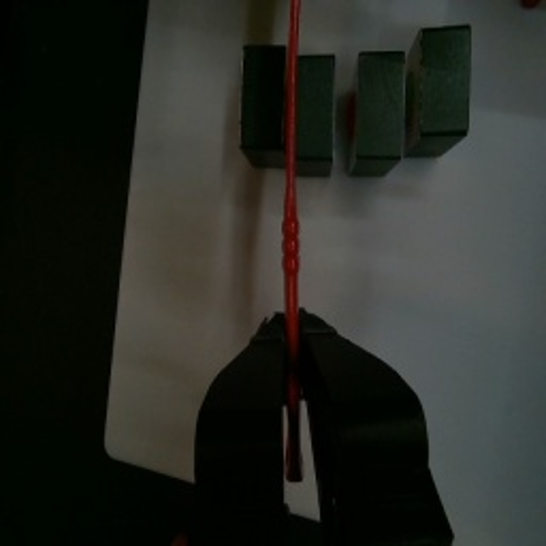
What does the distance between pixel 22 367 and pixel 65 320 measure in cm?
4.0

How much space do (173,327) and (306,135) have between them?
11.8 centimetres

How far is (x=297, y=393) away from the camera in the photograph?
11.2 centimetres

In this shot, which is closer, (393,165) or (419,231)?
(393,165)

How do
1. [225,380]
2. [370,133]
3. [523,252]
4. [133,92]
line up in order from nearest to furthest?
[225,380] → [370,133] → [523,252] → [133,92]

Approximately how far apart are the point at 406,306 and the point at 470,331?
36mm

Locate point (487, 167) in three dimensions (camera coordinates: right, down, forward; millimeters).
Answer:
(117, -44, 182)

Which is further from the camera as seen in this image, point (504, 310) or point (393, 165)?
point (504, 310)

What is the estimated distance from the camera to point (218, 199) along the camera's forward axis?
20.1cm

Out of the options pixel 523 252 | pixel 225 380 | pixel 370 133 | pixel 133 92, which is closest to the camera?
pixel 225 380

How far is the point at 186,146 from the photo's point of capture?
0.20 metres

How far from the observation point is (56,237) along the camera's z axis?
0.706 feet

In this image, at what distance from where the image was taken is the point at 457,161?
18.4 cm

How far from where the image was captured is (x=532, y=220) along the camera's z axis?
7.09 inches

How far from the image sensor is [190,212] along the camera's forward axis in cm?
20.3

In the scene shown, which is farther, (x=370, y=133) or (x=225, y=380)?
(x=370, y=133)

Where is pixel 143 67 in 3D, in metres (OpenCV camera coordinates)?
(-0.081, -0.096, 0.205)

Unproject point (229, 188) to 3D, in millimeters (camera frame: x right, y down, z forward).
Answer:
(-28, -38, 200)

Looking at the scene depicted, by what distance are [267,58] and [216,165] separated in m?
0.06

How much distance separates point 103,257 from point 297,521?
0.563ft

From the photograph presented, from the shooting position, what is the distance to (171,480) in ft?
0.69

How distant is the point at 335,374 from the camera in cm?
8.5

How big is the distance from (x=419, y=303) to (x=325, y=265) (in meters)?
0.06
